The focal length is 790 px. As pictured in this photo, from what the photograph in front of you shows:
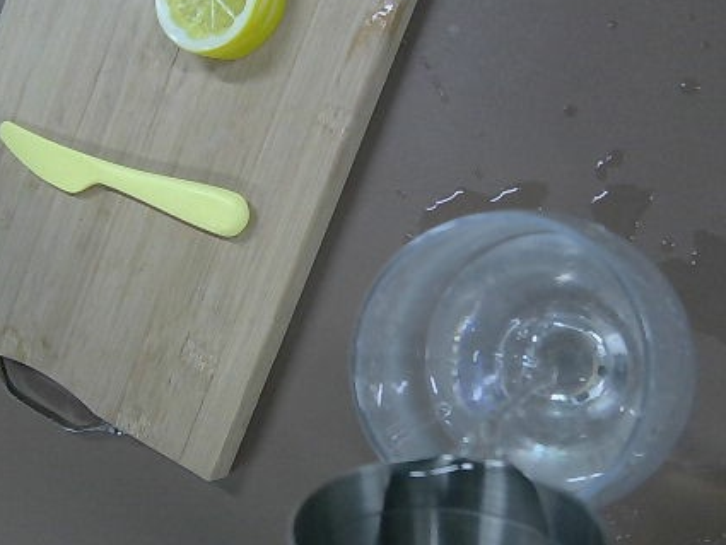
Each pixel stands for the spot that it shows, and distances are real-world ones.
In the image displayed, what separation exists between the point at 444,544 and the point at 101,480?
31.2 centimetres

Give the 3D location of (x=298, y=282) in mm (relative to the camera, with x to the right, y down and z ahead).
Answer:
(-31, 5, 386)

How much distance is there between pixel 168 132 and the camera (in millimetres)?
415

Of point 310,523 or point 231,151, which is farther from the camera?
point 231,151

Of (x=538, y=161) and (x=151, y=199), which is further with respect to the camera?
(x=151, y=199)

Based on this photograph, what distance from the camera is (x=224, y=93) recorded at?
1.325 ft

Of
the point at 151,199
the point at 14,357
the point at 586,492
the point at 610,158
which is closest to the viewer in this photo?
the point at 586,492

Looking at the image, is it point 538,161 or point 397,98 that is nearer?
point 538,161

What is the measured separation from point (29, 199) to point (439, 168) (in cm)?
23.3

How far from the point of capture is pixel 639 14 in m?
0.35

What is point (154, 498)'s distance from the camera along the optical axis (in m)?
0.42

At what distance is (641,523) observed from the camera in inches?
12.82

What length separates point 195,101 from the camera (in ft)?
1.34

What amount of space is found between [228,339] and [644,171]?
0.21m

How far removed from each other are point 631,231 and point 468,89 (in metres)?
0.10

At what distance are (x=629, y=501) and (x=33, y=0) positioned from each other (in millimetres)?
411

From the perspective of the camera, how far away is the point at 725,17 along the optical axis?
1.093 feet

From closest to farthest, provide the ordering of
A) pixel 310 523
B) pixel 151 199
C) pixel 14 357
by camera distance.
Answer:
pixel 310 523, pixel 151 199, pixel 14 357

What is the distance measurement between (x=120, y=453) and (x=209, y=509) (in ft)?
0.20

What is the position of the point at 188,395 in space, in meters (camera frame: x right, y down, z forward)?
(-0.087, 0.061, 0.396)

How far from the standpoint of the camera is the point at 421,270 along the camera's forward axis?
17.4cm

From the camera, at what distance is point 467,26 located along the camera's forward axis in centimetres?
37.6

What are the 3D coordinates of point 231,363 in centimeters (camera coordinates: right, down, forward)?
(-6.4, 4.4, 38.9)
